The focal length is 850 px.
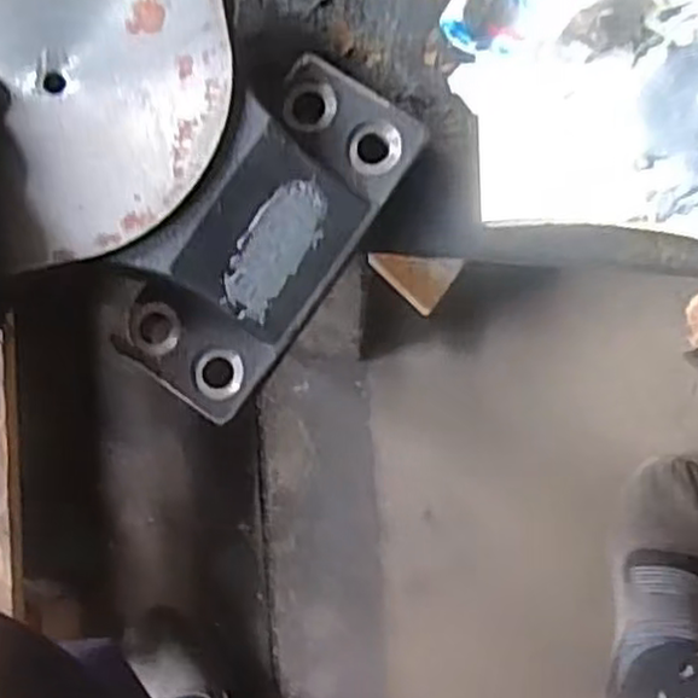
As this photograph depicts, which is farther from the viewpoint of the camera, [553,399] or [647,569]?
[553,399]

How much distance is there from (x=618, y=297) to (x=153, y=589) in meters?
0.428

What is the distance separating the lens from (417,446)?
2.247 ft

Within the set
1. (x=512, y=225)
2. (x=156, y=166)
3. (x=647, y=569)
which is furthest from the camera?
(x=647, y=569)

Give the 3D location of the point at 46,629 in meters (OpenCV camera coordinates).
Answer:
(-0.224, 0.208, 0.590)

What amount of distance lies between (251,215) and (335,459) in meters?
0.374

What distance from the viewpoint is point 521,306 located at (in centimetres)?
67.9

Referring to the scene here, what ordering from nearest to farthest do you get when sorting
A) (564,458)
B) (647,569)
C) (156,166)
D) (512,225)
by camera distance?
(156,166), (512,225), (647,569), (564,458)

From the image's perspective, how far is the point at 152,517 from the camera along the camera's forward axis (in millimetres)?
674

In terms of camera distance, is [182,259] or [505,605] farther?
[505,605]

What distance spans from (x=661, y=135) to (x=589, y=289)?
1.033 feet

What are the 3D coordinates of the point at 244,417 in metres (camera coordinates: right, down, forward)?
(-0.086, 0.057, 0.685)

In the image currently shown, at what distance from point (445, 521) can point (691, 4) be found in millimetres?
416

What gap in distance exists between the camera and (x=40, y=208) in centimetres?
33.2

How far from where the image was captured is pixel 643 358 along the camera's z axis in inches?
26.38

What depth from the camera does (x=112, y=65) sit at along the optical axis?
0.338 meters

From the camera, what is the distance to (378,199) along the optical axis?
352 millimetres

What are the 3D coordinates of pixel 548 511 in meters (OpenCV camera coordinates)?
(0.156, 0.129, 0.668)

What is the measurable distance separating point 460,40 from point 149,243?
146mm

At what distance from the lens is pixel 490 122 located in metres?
0.369

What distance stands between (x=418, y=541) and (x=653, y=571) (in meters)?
0.174

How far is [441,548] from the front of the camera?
2.204 ft

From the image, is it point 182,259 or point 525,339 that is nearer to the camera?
point 182,259
